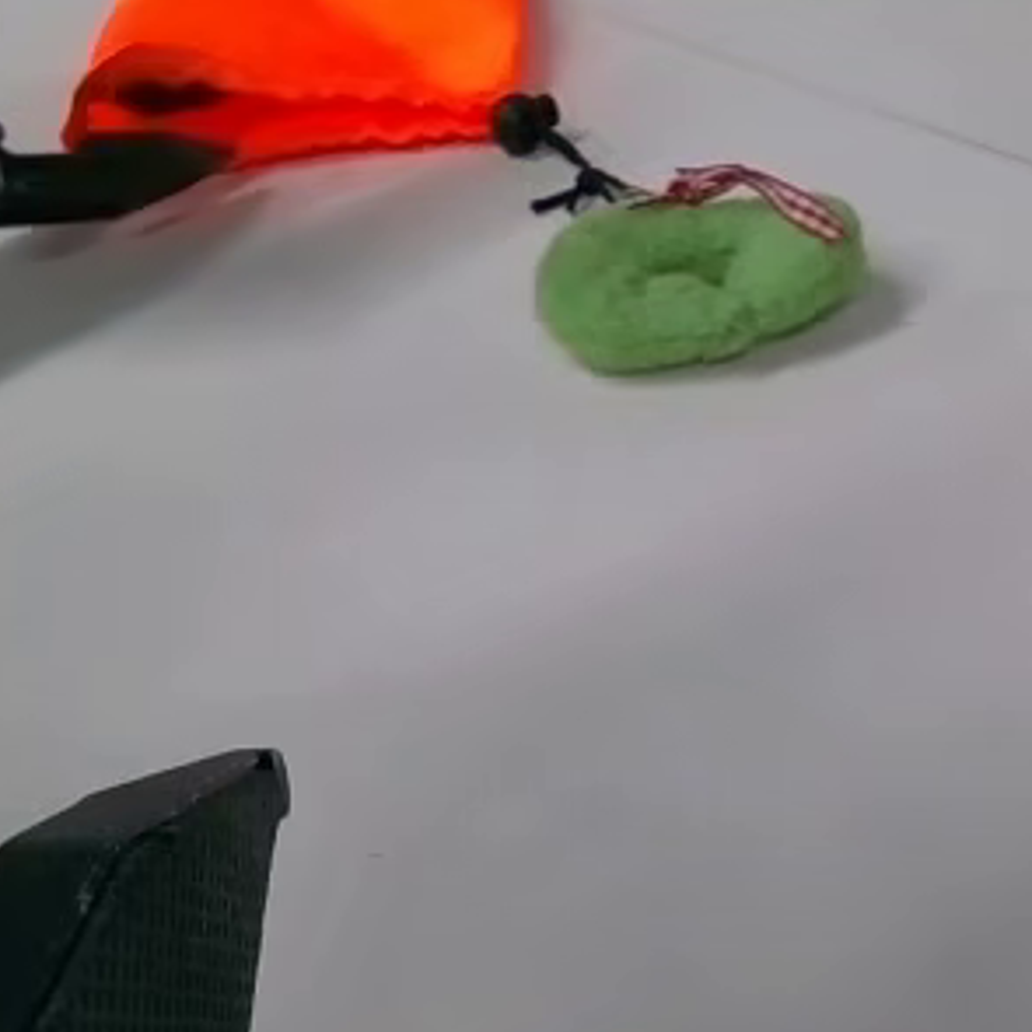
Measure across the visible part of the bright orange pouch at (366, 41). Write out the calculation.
Physical size ≈ 12.6 cm
Endpoints: (99, 41), (522, 41)
Apparent size = 522 - 99 = 423 px
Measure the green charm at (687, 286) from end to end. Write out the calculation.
Physical size ≈ 7.3 cm
Endpoints: (539, 296), (867, 274)
Apparent size = √((867 - 539)² + (296 - 274)²) = 329 px
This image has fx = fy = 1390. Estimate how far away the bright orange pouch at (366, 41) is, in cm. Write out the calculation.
Depth = focal length · physical size / apparent size = 1390 · 12.6 / 423 = 41.4 cm
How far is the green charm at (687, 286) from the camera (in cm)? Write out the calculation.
Depth = focal length · physical size / apparent size = 1390 · 7.3 / 329 = 30.8 cm
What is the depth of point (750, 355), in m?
0.306
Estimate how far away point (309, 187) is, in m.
0.399
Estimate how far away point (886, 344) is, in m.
0.303
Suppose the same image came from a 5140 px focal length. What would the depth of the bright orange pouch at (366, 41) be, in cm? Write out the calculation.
Depth = focal length · physical size / apparent size = 5140 · 12.6 / 423 = 153.1 cm
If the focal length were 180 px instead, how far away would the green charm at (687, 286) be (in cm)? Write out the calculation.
Depth = focal length · physical size / apparent size = 180 · 7.3 / 329 = 4.0 cm
